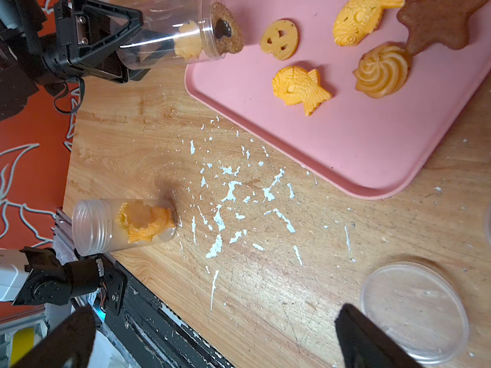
[request] Would turning the camera right swing it toward or away from the jar at 160,27?
[reply] away from
[request] In standard image coordinates, is the x value of the brown star at 443,11 greater than half the image width?
[reply] yes
[request] Would the tan round cookie at 228,33 need a longer hook than the brown star at 443,11 to pull it in to the camera?
[reply] yes
